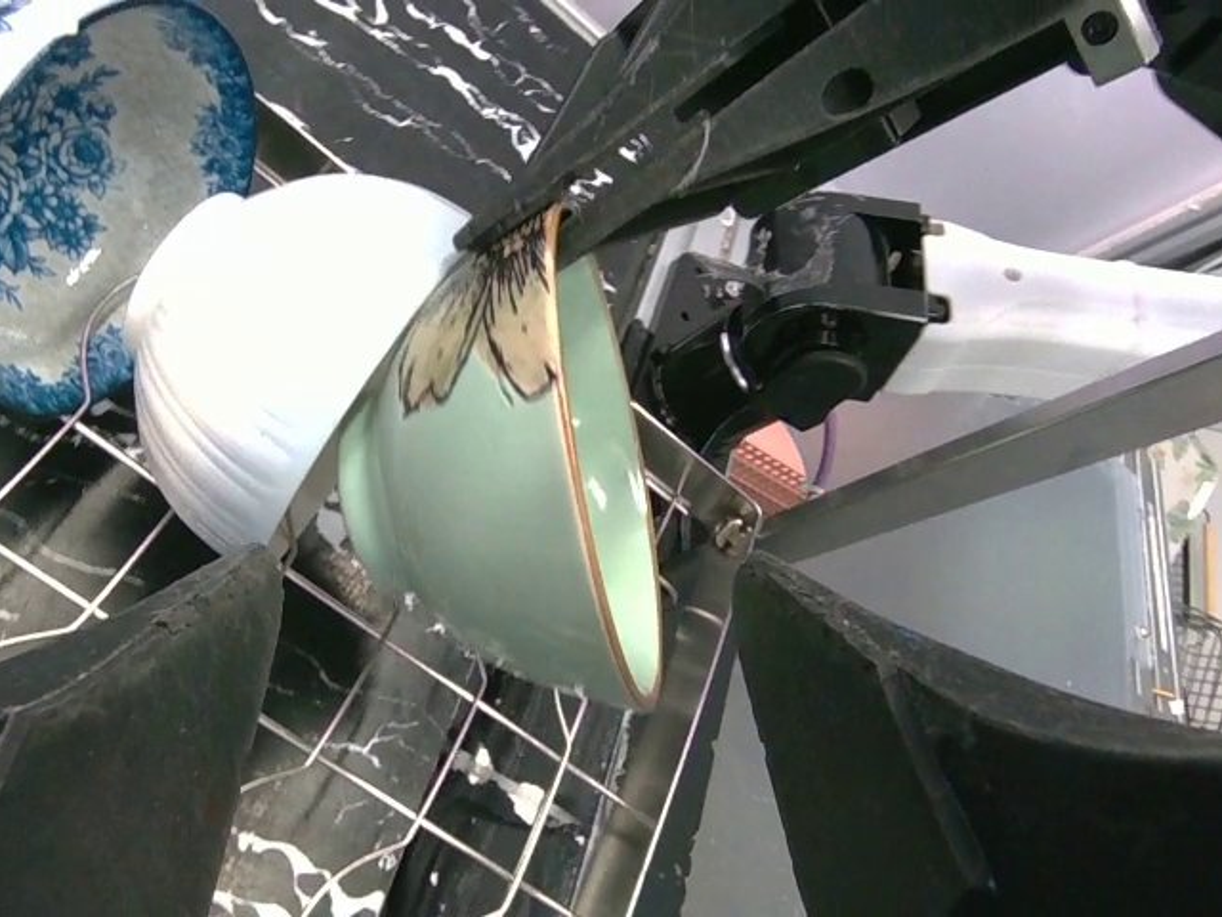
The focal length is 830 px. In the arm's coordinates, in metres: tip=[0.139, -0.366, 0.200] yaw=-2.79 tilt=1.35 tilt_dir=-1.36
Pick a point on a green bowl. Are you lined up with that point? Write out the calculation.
Green bowl: at (493, 497)
Where the gripper would land, going straight down: (448, 592)
Error right in the picture ≈ 0.000 m
Error up in the picture ≈ 0.014 m
Picture right, in the arm's axes = (cos(yaw), sin(yaw)) = (cos(-2.79), sin(-2.79)) = (-0.939, -0.344)
Picture up, in the arm's axes = (-sin(yaw), cos(yaw)) = (0.344, -0.939)
Move = error right · picture right + error up · picture up = 0.000 · (-0.939, -0.344) + 0.014 · (0.344, -0.939) = (0.005, -0.013) m
Target = tip + move = (0.139, -0.366) + (0.005, -0.013) = (0.144, -0.379) m
Length of the move = √(0.005² + (-0.013)²) = 0.014 m
Lined up (within 0.02 m)? 0.014 < 0.02, so yes
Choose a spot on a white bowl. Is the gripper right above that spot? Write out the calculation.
White bowl: at (285, 281)
Where the gripper would land, going straight down: (448, 592)
Error right in the picture ≈ -0.036 m
Error up in the picture ≈ 0.075 m
Picture right, in the arm's axes = (cos(yaw), sin(yaw)) = (cos(-2.79), sin(-2.79)) = (-0.939, -0.344)
Picture up, in the arm's axes = (-sin(yaw), cos(yaw)) = (0.344, -0.939)
Move = error right · picture right + error up · picture up = -0.036 · (-0.939, -0.344) + 0.075 · (0.344, -0.939) = (0.060, -0.058) m
Target = tip + move = (0.139, -0.366) + (0.060, -0.058) = (0.199, -0.424) m
Length of the move = √(0.060² + (-0.058)²) = 0.083 m
Lined up (within 0.02 m)? 0.083 ≥ 0.02, so no
